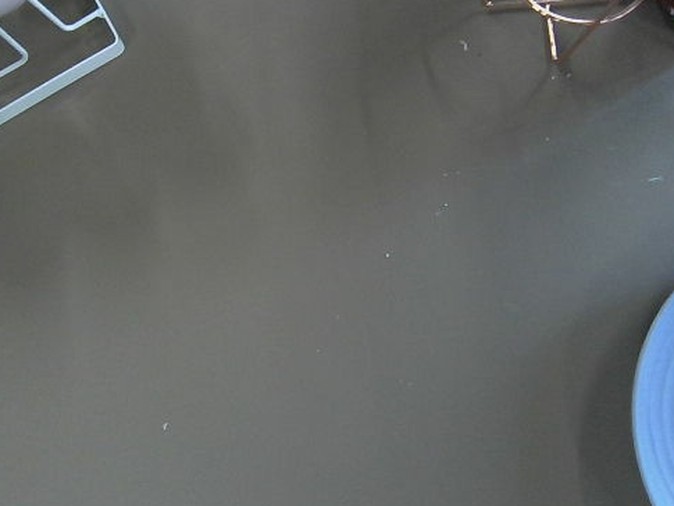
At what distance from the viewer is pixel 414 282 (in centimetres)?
40.8

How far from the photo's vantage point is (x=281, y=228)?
0.410 metres

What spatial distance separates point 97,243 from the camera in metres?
0.406

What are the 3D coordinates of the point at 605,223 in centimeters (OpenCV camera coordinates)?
(16.7, -1.9, 41.5)

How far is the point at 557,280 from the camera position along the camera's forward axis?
0.410m

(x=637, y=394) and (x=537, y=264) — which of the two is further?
(x=537, y=264)

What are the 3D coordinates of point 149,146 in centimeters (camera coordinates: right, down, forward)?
(-12.2, -6.9, 41.4)

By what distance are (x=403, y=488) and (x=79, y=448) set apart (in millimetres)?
198

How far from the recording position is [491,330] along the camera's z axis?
0.406 m

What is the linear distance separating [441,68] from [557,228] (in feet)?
0.415

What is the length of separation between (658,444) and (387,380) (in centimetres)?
15.6

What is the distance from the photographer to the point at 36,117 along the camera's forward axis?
41.4cm

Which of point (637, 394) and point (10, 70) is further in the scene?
point (10, 70)

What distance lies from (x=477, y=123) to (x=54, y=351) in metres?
0.305

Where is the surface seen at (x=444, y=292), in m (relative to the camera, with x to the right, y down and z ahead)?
(0.066, 0.024, 0.408)

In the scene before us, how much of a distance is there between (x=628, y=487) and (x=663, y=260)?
13.8cm

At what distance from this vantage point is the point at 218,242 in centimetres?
40.8

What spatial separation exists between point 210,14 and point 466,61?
6.79 inches

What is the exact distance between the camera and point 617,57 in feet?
1.400

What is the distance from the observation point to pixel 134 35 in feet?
1.383

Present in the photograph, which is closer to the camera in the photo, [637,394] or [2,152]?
[637,394]
